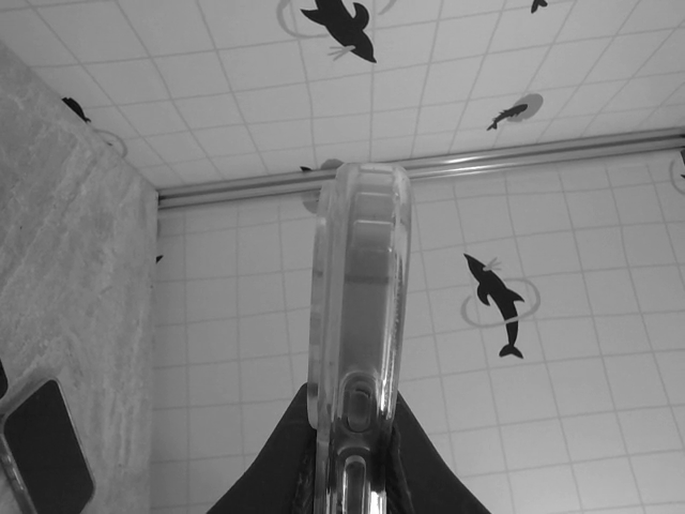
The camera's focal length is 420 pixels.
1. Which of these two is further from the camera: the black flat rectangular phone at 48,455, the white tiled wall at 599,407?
the white tiled wall
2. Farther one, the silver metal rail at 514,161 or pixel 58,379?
the silver metal rail at 514,161
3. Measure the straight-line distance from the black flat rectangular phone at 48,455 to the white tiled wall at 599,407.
73.2 cm
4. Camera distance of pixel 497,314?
69.9 cm
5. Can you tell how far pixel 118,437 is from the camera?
51.8 cm
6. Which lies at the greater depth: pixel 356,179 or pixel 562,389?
pixel 562,389
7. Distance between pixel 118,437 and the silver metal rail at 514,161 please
74.3 cm
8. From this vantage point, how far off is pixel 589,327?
68.6 cm
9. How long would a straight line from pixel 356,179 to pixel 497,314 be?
68.6 cm
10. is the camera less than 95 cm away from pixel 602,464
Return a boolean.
true
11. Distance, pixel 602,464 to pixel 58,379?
73.7 cm
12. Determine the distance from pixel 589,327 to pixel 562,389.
11.3 cm
